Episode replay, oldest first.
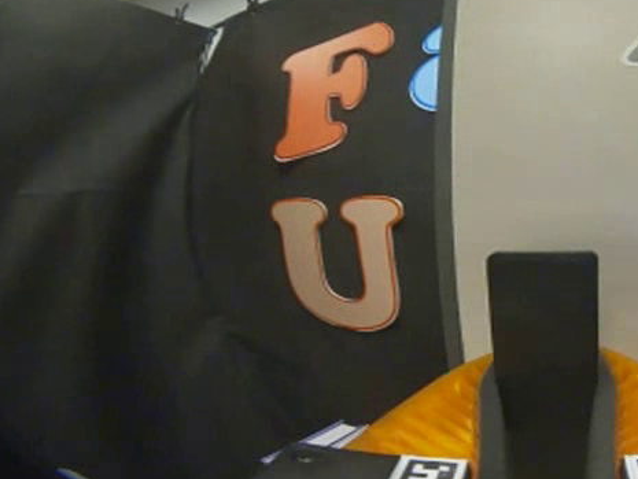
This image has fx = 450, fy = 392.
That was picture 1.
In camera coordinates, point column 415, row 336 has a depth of 71.5 cm.
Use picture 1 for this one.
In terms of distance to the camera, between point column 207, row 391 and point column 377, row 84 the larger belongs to point column 207, row 391.
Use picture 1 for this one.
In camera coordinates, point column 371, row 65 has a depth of 79.1 cm.
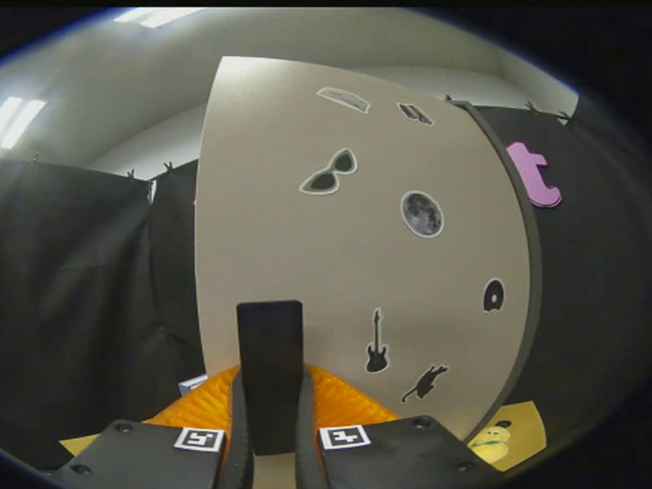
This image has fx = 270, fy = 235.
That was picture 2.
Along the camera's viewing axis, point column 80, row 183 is 84.6 cm out.
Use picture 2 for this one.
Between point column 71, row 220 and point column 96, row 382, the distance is 78.7 cm.
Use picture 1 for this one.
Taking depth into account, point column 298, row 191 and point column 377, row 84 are 27.8 cm apart.
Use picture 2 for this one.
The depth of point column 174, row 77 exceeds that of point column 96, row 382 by 101.1 cm.
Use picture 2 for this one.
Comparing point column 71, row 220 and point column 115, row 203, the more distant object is point column 115, row 203.
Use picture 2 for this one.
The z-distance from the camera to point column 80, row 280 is 75.2 cm.
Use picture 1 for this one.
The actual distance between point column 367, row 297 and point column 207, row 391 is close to 53.8 cm.
